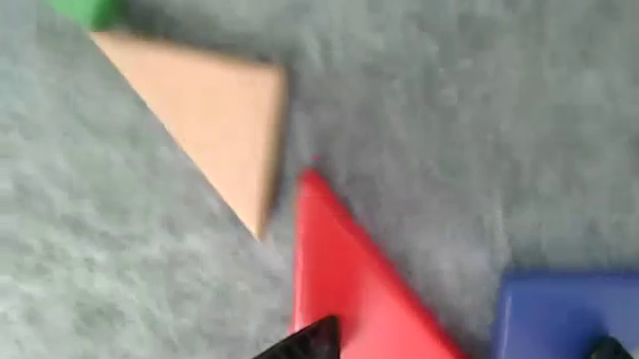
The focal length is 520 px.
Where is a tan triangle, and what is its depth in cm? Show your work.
Location: (217, 108)
Endpoints: (173, 137), (263, 63)
Size in the image = √((263 − 173)² + (137 − 63)²) = 117 px
Physical size ≈ 2.2 cm
Distance = focal length × physical size ÷ size in the image = 520 × 2.2 ÷ 117 = 9.8 cm
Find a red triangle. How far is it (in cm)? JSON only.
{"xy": [367, 321], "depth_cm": 12.1}
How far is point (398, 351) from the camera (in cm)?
12.4
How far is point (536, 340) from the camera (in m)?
0.118
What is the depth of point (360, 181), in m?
0.110
